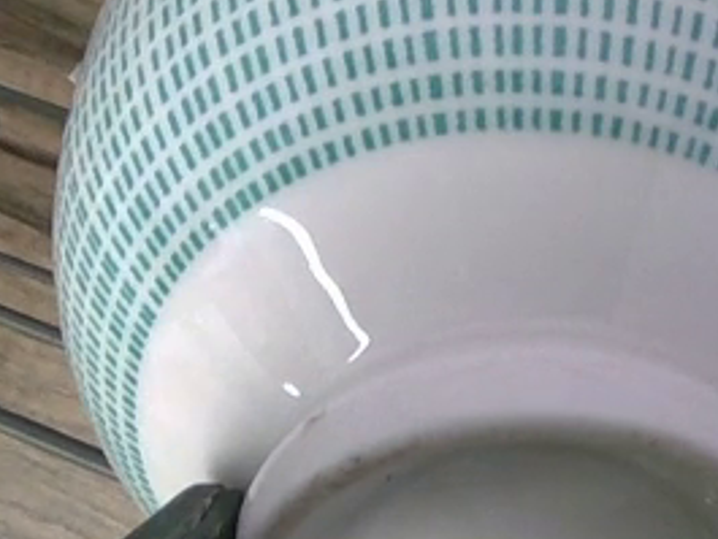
depth of the spot at pixel (x=556, y=131)
Give it in m. Tell me briefly. -> The depth is 0.081 m.
What is the depth value of the spot at pixel (x=391, y=112) (m)? Tell me briefly. -> Maybe 0.084 m.
What is the distance between the camera and the spot at pixel (x=131, y=469) (m)? Tell me briefly. -> The spot at pixel (x=131, y=469) sits about 0.111 m away.
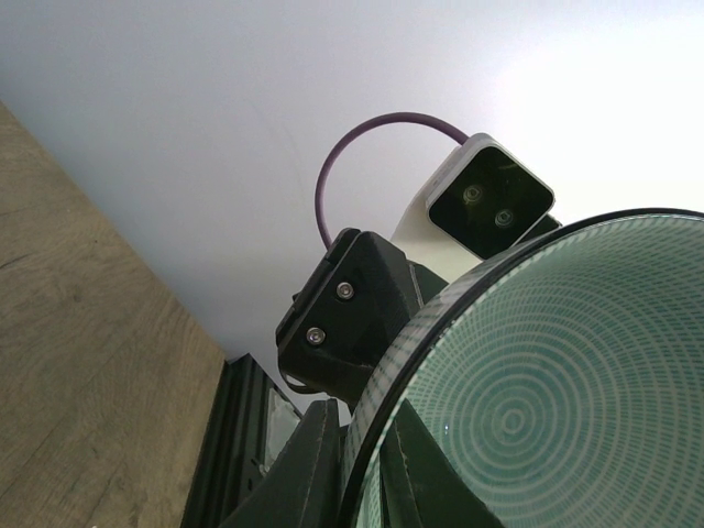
depth of the spot at pixel (x=37, y=349)
Give it in m. Tell me briefly. -> The depth is 0.337 m.
What is the depth value of the spot at pixel (x=187, y=433) (m)? Tell me briefly. -> Maybe 0.443 m.
What is the distance between the camera and the spot at pixel (x=66, y=50) (m)? Tell me briefly. -> The spot at pixel (x=66, y=50) sits about 0.529 m away.
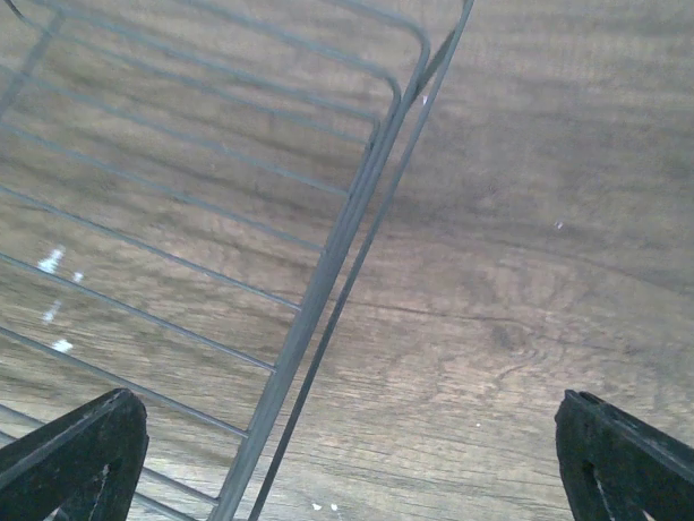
depth of the spot at pixel (x=51, y=113)
Give it in m. Tell me briefly. -> The depth is 0.249 m.
What is the depth value of the spot at pixel (x=266, y=124) (m)? Tell me briefly. -> Maybe 0.253 m.
What is the distance between the camera and the spot at pixel (x=239, y=255) (m)? Tell me briefly. -> The spot at pixel (x=239, y=255) sits about 0.237 m away.
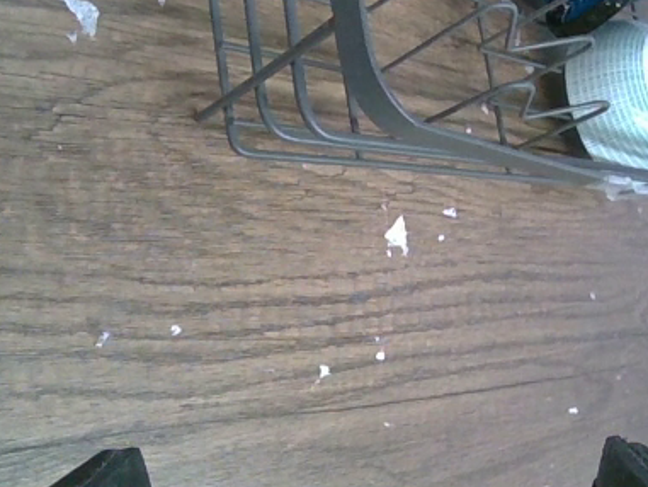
depth of the spot at pixel (x=19, y=125)
Give it in m. Tell me briefly. -> The depth is 0.220 m.
What is the depth value of the spot at pixel (x=92, y=315) (m)? Tell me briefly. -> Maybe 0.224 m.
What is the distance between the camera and the spot at pixel (x=579, y=276) (m)? Tell me briefly. -> The spot at pixel (x=579, y=276) sits about 0.415 m away.
